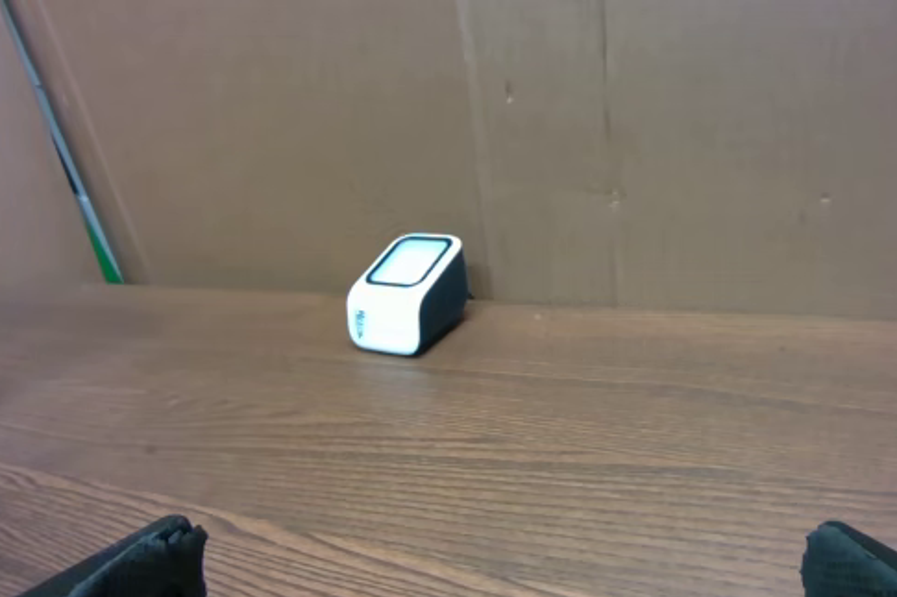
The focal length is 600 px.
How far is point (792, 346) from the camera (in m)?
0.532
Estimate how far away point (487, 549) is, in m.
0.350
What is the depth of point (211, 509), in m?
0.409
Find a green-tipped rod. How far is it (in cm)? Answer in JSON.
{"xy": [60, 150], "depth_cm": 94.5}
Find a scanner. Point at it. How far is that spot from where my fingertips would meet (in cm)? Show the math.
Where the fingertips would meet: pixel (516, 550), depth ≈ 9.5 cm
Scanner: pixel (409, 294), depth ≈ 57.7 cm
Ahead = object depth − fingertip depth = 57.7 − 9.5 = 48.2 cm
Right of the fingertips ≈ -10.4 cm
Down from the fingertips ≈ -6.9 cm
Straight-line distance = √(ahead² + right² + down²) = √(48.2² + (-10.4)² + (-6.9)²) = 49.8 cm
